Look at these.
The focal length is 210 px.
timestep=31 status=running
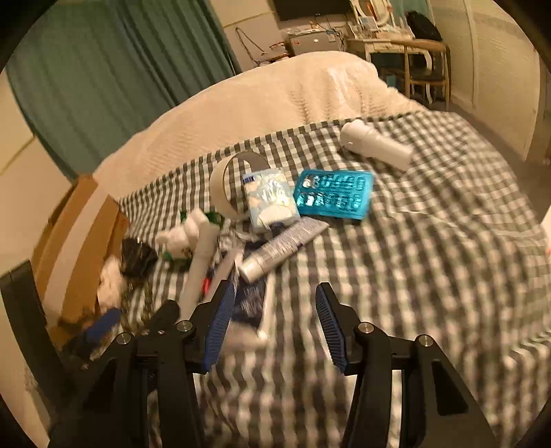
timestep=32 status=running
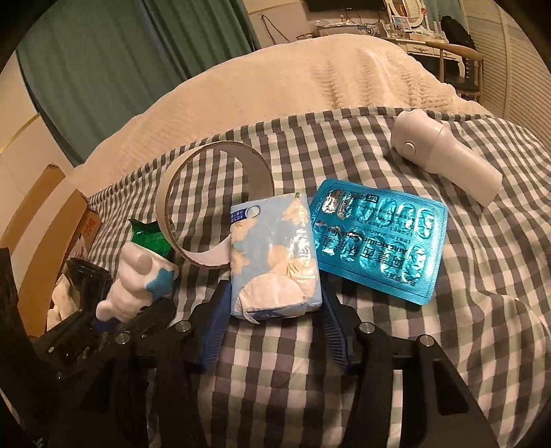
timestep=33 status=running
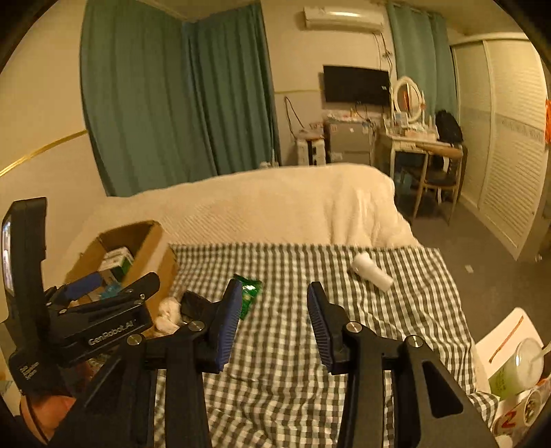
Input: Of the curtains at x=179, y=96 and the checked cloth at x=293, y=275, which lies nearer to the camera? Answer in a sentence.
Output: Between the checked cloth at x=293, y=275 and the curtains at x=179, y=96, the nearer to the camera turns out to be the checked cloth.
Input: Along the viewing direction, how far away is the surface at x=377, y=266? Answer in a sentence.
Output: The distance from the camera to the surface at x=377, y=266 is 0.419 m.
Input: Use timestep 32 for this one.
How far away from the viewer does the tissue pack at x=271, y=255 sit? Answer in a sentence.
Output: The camera is separated from the tissue pack at x=271, y=255 by 0.110 m.
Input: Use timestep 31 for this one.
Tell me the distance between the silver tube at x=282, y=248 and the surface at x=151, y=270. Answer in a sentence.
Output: Between the silver tube at x=282, y=248 and the surface at x=151, y=270, the distance is 0.192 m.
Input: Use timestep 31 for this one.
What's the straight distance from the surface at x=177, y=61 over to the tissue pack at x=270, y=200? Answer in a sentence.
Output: Taking depth into account, the surface at x=177, y=61 and the tissue pack at x=270, y=200 are 2.380 m apart.
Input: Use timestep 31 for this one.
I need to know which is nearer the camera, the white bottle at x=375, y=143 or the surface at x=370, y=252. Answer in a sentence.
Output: Weighing the white bottle at x=375, y=143 against the surface at x=370, y=252 for camera distance, the nearer is the surface at x=370, y=252.
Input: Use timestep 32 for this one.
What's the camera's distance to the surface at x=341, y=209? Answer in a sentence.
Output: The distance between the lens and the surface at x=341, y=209 is 0.134 m.
